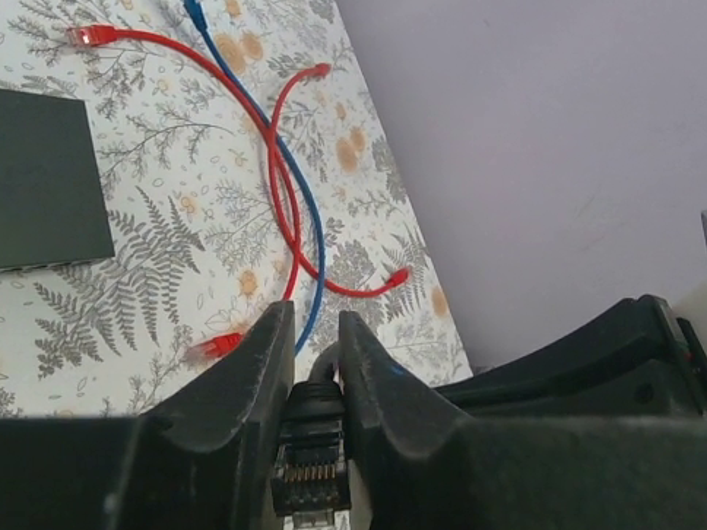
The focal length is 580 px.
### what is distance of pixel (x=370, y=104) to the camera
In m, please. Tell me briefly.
Estimated at 0.718 m.

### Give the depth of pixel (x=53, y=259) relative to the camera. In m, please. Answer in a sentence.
The camera is 0.306 m from pixel (x=53, y=259).

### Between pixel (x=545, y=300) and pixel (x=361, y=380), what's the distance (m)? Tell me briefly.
Around 0.710 m.

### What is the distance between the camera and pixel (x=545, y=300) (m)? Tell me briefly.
Approximately 0.760 m.

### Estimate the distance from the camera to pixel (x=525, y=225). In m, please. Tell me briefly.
About 0.736 m.

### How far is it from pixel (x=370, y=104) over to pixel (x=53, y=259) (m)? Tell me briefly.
Just about 0.494 m.

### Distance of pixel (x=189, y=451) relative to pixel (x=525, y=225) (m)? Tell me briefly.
Estimated: 0.733 m.

